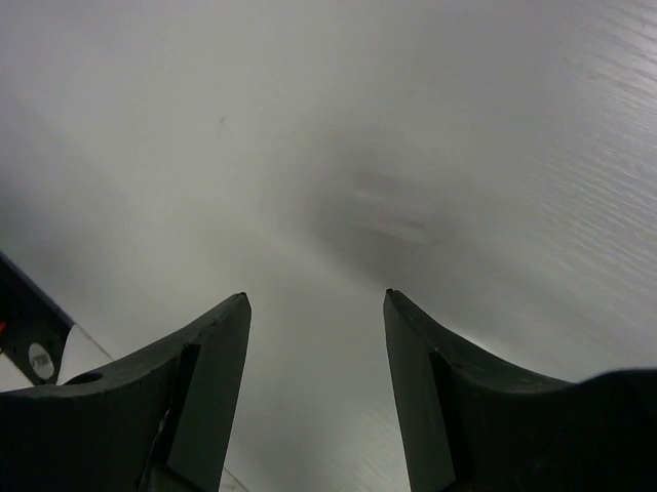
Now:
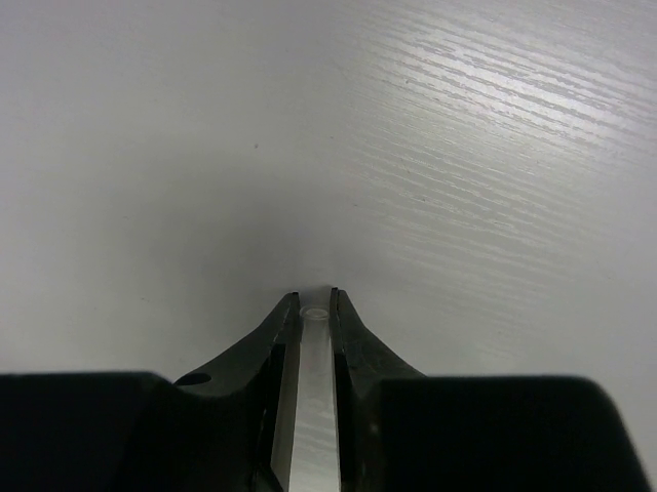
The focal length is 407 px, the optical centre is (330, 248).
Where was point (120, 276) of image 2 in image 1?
[311, 107]
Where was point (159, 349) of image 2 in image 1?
[325, 180]
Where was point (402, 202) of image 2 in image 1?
[608, 62]
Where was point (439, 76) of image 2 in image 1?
out of view
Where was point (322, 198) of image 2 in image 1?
[518, 50]
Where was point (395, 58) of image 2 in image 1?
out of view
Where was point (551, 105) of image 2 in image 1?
out of view
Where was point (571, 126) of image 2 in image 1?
out of view
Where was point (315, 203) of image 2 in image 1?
[509, 55]
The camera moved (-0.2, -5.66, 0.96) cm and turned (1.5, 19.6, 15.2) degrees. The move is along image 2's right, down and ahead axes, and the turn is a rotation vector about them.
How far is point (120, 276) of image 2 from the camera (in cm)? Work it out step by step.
Match in image 1: (311, 107)
Lens distortion: small
Corrected for the turn = (311, 107) rotated by (-1.5, -19.6, -15.2) degrees = (126, 136)
Disparity in y = 136 - 276 = -140 px
Pixels from centre = 136 - 248 = -112 px
Depth = (focal length * move down - pixels from centre * move ahead) / disparity = (407 * (-5.66) - (-112) * 0.96) / (-140) = (-2303.62 - (-107.52)) / (-140) = -2196.1 / (-140) = 15.7 cm
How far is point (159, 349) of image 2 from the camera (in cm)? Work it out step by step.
Match in image 1: (325, 180)
Lens distortion: small
Corrected for the turn = (325, 180) rotated by (-1.5, -19.6, -15.2) degrees = (163, 210)
Disparity in y = 210 - 349 = -139 px
Pixels from centre = 210 - 248 = -38 px
Depth = (focal length * move down - pixels from centre * move ahead) / disparity = (407 * (-5.66) - (-38) * 0.96) / (-139) = (-2303.62 - (-36.48)) / (-139) = -2267.14 / (-139) = 16.3 cm
